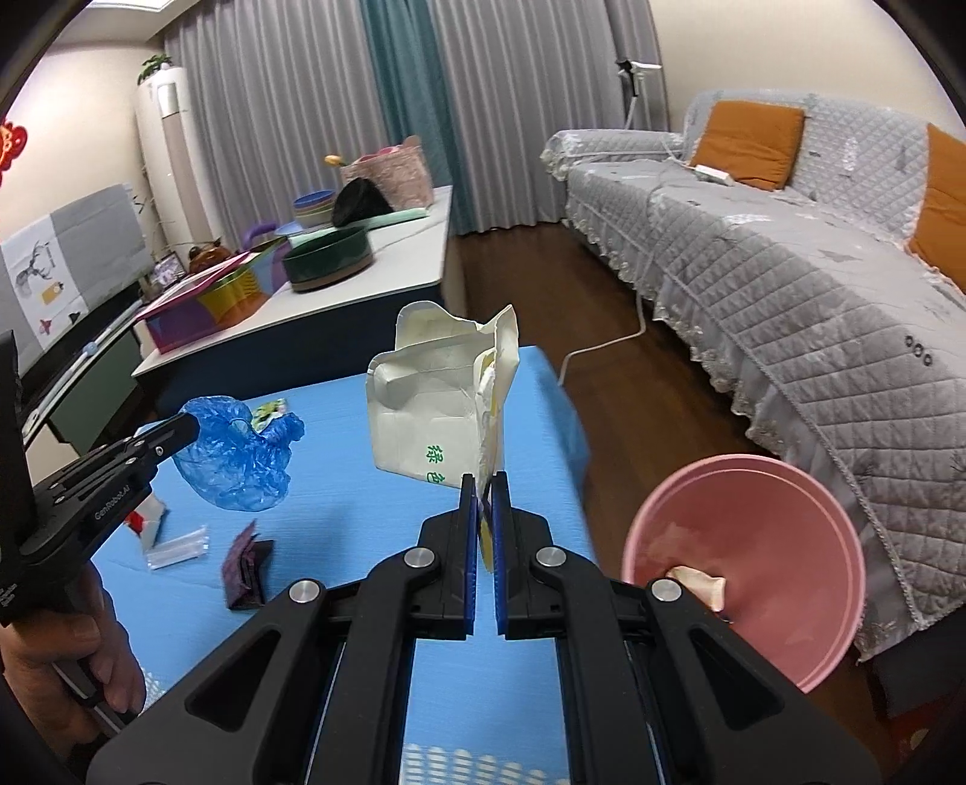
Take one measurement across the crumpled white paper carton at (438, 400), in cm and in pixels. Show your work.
Physical span ~ 8.9 cm
Opposite edges: (426, 481), (451, 314)
Span in the image = sqrt((451 - 426)**2 + (481 - 314)**2) = 169 px
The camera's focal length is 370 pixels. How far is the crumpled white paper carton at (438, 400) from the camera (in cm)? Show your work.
Distance = focal length * physical span / span in the image = 370 * 8.9 / 169 = 19.5 cm
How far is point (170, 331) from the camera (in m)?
0.436
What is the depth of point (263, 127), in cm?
149.7
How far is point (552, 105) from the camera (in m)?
1.627
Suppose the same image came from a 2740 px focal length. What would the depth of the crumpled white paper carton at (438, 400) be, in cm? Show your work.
Distance = focal length * physical span / span in the image = 2740 * 8.9 / 169 = 144.3 cm
